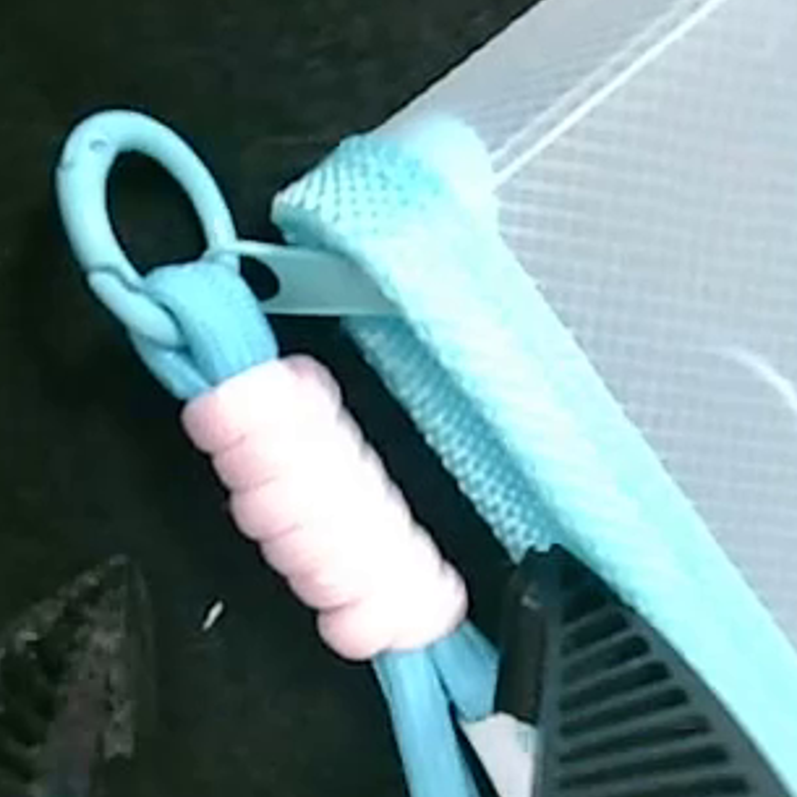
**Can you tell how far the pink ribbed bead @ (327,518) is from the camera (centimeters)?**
Approximately 12.5 centimeters.

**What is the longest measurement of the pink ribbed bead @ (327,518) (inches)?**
Approximately 1.4 inches.

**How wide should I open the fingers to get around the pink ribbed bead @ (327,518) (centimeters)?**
Approximately 1.6 centimeters.

